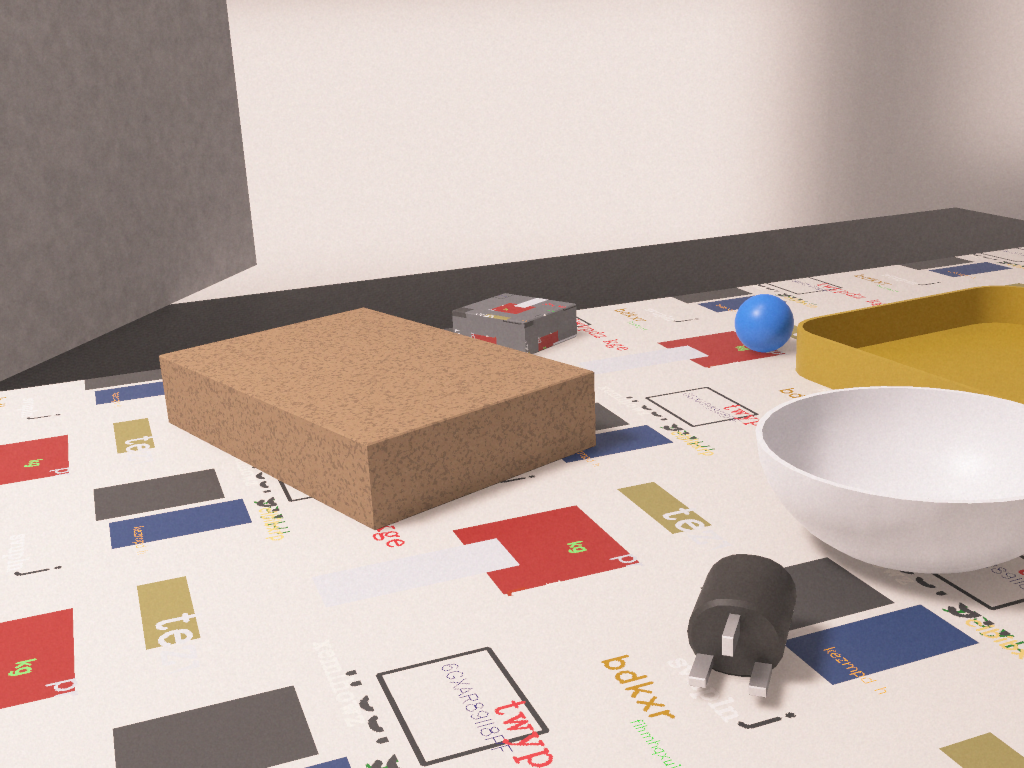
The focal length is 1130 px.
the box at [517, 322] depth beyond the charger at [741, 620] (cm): 42.2
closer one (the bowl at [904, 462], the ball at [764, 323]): bowl
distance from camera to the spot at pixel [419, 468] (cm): 58.0
